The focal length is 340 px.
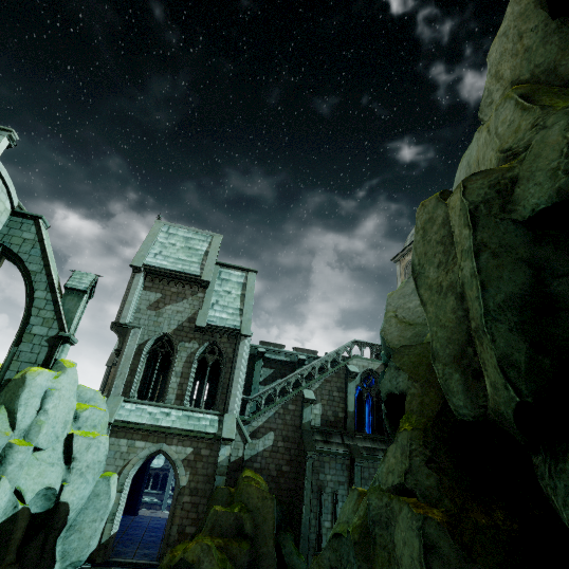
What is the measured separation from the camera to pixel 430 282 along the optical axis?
811 centimetres

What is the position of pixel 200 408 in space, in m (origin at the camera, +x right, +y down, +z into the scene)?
(-5.23, 7.71, 21.04)

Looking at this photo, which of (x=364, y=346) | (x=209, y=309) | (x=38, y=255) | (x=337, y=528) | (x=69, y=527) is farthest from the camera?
(x=364, y=346)

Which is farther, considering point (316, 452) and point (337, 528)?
point (316, 452)

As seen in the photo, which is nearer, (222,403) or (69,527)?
(69,527)

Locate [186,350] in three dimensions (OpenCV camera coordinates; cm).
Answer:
(-646, 436, 2224)

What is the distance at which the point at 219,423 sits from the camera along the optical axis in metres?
20.5

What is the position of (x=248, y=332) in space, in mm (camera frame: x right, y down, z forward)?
(-2521, 3301, 23187)

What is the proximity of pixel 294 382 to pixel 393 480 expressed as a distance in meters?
18.7

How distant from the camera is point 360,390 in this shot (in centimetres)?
3073

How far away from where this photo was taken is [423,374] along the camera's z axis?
937cm

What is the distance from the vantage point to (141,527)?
76.7ft

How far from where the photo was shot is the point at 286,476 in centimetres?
2139

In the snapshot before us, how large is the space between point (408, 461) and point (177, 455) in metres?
15.4

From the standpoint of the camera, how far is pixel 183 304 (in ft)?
76.9

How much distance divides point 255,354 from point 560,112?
23143 mm

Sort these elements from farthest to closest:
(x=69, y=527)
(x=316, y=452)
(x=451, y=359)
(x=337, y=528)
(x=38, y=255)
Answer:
(x=316, y=452)
(x=38, y=255)
(x=69, y=527)
(x=337, y=528)
(x=451, y=359)

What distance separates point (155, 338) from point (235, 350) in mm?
5233

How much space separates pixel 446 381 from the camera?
703cm

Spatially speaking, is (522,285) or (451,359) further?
(451,359)

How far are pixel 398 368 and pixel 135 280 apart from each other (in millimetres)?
18724

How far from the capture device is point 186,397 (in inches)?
829

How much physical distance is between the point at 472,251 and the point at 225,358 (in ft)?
61.3
